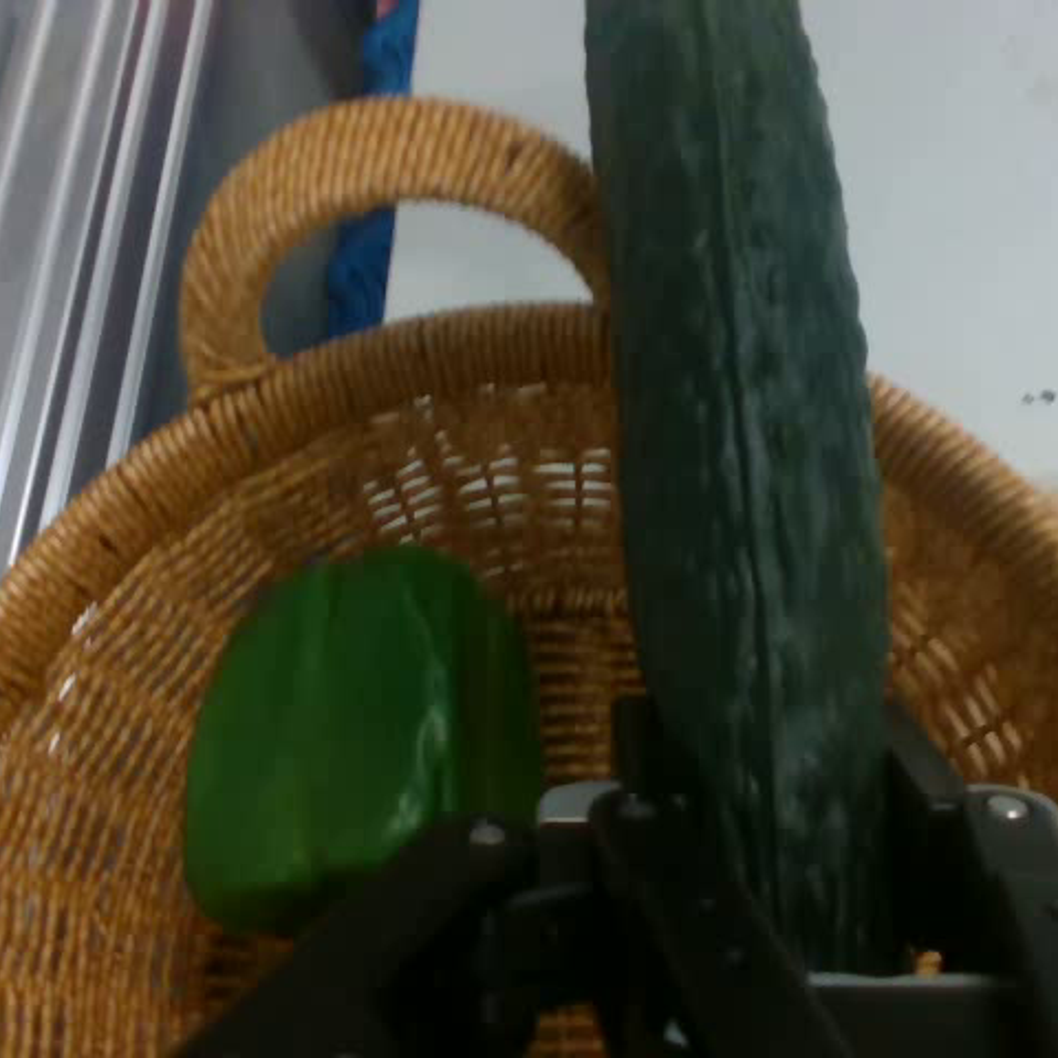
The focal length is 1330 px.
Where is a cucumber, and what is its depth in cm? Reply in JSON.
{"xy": [748, 474], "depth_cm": 14.9}
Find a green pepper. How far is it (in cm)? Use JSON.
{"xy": [366, 710], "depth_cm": 26.9}
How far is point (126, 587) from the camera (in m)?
0.306
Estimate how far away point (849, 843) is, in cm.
14.7
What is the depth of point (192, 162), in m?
0.601
